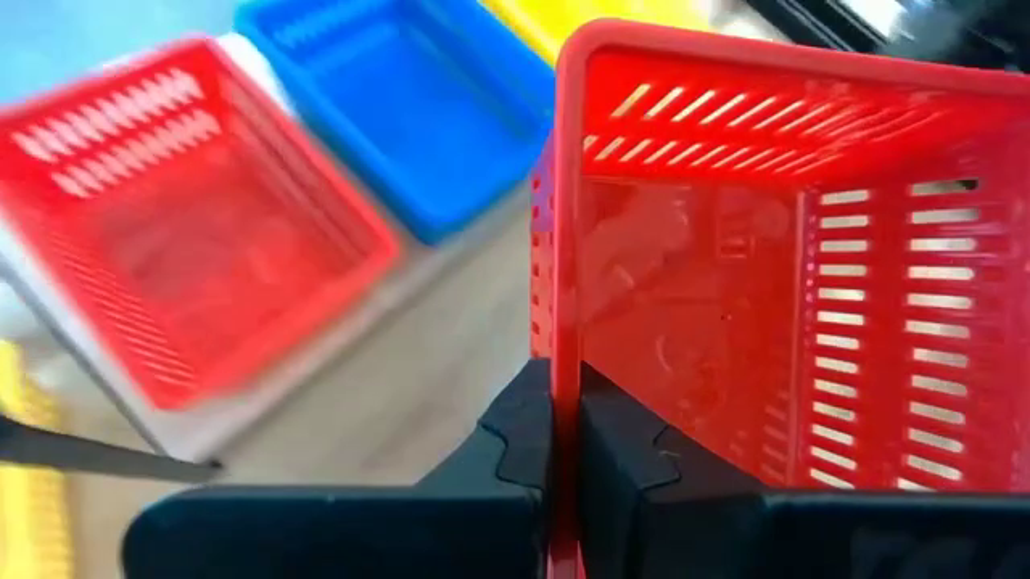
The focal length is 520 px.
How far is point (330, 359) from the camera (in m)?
0.29
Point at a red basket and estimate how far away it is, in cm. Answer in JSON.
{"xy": [205, 238], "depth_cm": 27.8}
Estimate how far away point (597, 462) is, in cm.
7.5
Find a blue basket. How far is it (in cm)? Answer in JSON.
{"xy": [420, 87], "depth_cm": 34.4}
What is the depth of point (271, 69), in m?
0.29
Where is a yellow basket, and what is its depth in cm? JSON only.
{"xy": [34, 491], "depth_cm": 23.7}
